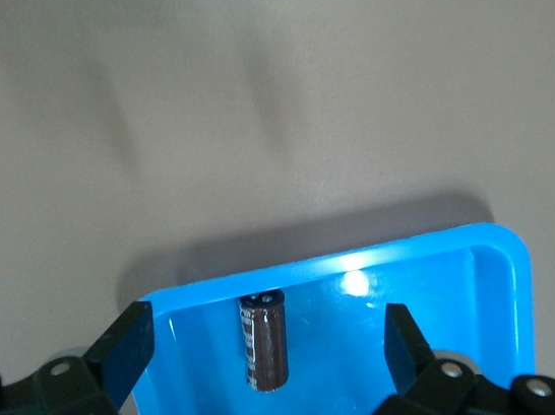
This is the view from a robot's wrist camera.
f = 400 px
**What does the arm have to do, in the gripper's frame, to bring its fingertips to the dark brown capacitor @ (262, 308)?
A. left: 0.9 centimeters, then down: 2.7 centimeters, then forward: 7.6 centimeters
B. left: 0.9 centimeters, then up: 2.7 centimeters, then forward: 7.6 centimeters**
A. left: 0.9 centimeters, then down: 2.7 centimeters, then forward: 7.6 centimeters

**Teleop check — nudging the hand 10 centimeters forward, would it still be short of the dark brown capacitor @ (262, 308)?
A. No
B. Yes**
A. No

